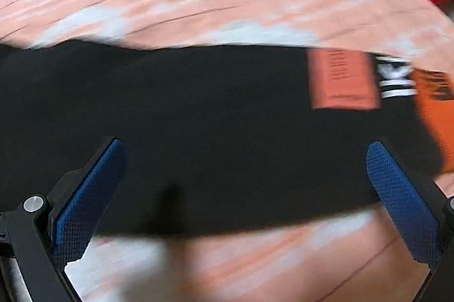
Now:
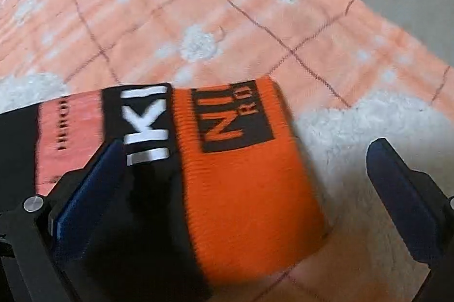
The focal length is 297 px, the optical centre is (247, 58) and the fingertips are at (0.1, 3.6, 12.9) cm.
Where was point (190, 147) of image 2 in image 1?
[424, 93]
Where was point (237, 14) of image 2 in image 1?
[424, 37]
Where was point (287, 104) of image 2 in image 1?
out of view
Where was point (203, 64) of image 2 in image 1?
[413, 57]
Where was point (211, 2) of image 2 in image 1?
[409, 26]
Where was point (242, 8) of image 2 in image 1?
[425, 35]
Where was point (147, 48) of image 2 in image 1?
[380, 38]
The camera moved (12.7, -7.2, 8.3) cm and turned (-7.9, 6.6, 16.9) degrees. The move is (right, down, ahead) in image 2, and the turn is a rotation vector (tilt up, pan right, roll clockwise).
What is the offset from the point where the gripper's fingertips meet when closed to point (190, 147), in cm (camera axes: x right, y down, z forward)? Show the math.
Same point in image 1: (424, 93)
Lens distortion: too large to triangulate
Estimated depth ≈ 11.6 cm
Right of the camera = (x − centre x) × depth / focal length = (190 − 247) × 11.6 / 297 = -2.2 cm
Down from the camera = (y − centre y) × depth / focal length = (147 − 58) × 11.6 / 297 = 3.5 cm
From the fingertips = (right, down, depth) − fingertips = (-2.2, 3.5, 11.6) − (0.1, 3.6, 12.9) = (-2.3, -0.1, -1.3) cm
Is that point where the fingertips would close? maybe
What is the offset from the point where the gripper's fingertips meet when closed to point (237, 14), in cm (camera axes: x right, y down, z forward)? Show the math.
Same point in image 1: (424, 37)
Lens distortion: too large to triangulate
Estimated depth ≈ 16.8 cm
Right of the camera = (x − centre x) × depth / focal length = (237 − 247) × 16.8 / 297 = -0.6 cm
Down from the camera = (y − centre y) × depth / focal length = (14 − 58) × 16.8 / 297 = -2.5 cm
From the fingertips = (right, down, depth) − fingertips = (-0.6, -2.5, 16.8) − (0.1, 3.6, 12.9) = (-0.7, -6.1, 3.9) cm
Is that point where the fingertips would close? no
